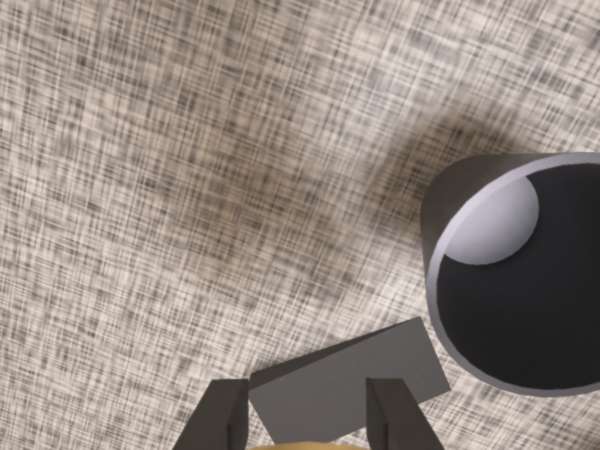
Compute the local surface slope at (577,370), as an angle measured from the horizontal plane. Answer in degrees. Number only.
81
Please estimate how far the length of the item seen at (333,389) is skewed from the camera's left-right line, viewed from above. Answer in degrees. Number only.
25
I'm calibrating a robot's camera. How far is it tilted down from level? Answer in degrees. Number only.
72
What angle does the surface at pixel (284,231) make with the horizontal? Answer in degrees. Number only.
0
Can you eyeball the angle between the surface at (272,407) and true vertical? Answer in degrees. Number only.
81
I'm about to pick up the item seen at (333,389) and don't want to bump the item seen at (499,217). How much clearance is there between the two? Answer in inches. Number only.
1.3
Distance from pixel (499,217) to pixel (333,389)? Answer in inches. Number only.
4.9
